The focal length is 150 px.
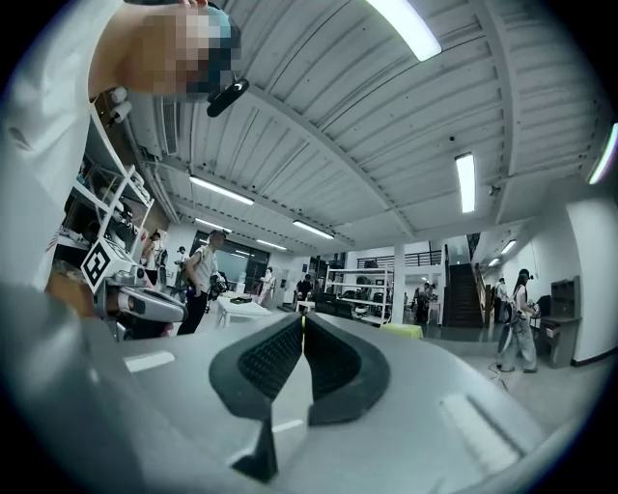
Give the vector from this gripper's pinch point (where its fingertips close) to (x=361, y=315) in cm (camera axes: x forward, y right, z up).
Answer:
(329.7, 137.3, -178.8)

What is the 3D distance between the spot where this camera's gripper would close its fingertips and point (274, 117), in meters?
1.78

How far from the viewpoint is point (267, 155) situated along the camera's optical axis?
6.447 feet

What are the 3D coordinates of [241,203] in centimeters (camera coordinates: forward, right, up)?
(350.5, -170.9, 106.3)

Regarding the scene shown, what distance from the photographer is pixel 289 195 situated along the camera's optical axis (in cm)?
289.1

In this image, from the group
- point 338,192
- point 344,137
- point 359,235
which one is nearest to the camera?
point 344,137

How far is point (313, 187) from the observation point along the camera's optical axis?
2.57 meters

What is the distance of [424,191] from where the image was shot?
6.702 ft

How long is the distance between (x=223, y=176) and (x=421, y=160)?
3332 millimetres

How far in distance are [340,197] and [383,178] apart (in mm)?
887

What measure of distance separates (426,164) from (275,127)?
2.08 metres

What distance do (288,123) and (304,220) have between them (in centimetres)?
253.2

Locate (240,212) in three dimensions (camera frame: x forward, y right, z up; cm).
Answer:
(404.6, -198.8, 93.3)

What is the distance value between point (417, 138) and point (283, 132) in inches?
64.84

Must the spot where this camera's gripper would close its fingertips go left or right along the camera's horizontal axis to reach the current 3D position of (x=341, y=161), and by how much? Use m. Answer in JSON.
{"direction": "right", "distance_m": 0.418}

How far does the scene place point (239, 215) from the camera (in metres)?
4.25

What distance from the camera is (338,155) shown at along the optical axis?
159.8 cm

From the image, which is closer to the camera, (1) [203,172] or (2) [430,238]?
(1) [203,172]

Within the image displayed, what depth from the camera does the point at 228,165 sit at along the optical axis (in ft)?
7.17

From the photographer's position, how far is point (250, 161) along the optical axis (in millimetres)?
2095

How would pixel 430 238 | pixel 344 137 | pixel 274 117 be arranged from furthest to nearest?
pixel 430 238 > pixel 344 137 > pixel 274 117

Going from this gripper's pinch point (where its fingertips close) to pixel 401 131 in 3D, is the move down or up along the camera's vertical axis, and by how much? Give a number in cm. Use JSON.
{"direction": "up", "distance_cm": 134.6}

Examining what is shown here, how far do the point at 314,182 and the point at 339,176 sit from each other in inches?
18.31

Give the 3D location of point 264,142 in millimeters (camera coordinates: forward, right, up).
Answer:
(1735, -609, 1411)

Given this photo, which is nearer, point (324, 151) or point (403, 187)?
point (324, 151)

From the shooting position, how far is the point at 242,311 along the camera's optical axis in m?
1.60
